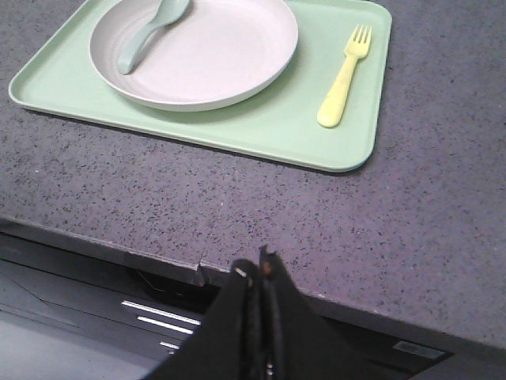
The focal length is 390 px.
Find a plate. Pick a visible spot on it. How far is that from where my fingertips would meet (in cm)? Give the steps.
Where the fingertips would meet: at (260, 287), depth ~ 11.7 cm
Plate: at (204, 62), depth ~ 43.3 cm
Forward = object depth - fingertip depth = 43.3 - 11.7 = 31.6 cm
Right of the fingertips ~ -5.4 cm
Down from the fingertips ~ -16.2 cm
Total distance = sqrt(forward**2 + right**2 + down**2) = sqrt(31.6**2 + (-5.4)**2 + (-16.2)**2) = 35.9 cm
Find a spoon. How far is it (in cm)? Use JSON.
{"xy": [162, 16], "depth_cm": 46.7}
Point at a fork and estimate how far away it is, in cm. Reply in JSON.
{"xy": [357, 47], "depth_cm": 43.8}
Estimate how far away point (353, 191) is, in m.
0.337
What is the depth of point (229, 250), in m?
0.308
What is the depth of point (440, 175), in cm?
34.3
